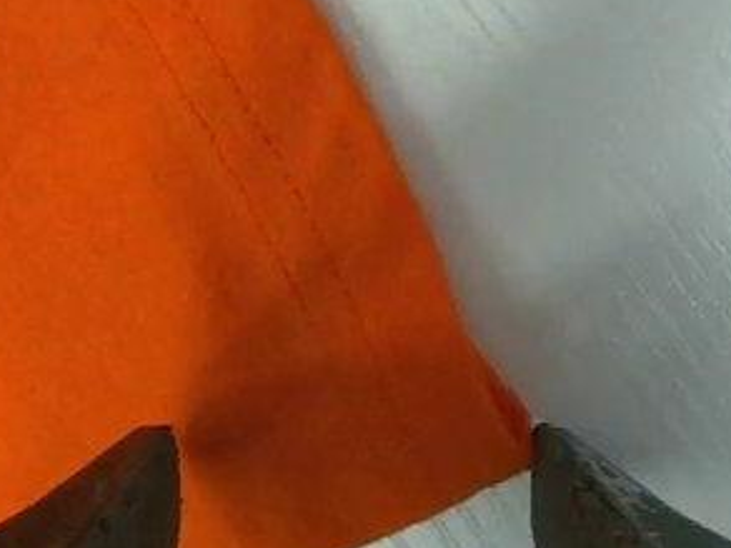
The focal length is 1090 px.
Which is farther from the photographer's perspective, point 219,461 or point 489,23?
point 219,461

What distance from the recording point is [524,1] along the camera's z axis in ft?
0.437

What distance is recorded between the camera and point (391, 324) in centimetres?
14.8

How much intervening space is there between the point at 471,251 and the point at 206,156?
0.123 ft

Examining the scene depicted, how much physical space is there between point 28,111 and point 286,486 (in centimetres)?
6.4

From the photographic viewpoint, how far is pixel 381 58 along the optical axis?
0.454 ft

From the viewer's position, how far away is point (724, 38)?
131 millimetres

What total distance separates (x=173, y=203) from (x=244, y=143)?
0.013 metres

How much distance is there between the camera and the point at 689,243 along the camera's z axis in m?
0.140

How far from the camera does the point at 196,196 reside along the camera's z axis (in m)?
0.147

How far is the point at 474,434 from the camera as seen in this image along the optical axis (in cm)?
15.1

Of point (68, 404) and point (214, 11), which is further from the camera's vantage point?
point (68, 404)

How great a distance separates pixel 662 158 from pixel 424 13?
35mm

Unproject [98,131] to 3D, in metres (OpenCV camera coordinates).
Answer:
(-0.036, -0.019, 0.147)

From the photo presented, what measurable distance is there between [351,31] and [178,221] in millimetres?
35

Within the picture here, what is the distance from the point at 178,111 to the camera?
0.471 feet

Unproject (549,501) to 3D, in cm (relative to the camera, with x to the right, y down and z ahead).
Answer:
(2.3, 2.9, 13.6)

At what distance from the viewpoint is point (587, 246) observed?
142mm

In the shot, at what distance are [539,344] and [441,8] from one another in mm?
46

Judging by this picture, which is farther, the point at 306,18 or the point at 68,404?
the point at 68,404

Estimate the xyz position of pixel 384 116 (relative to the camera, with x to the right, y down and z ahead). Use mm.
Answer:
(2, -20, 141)
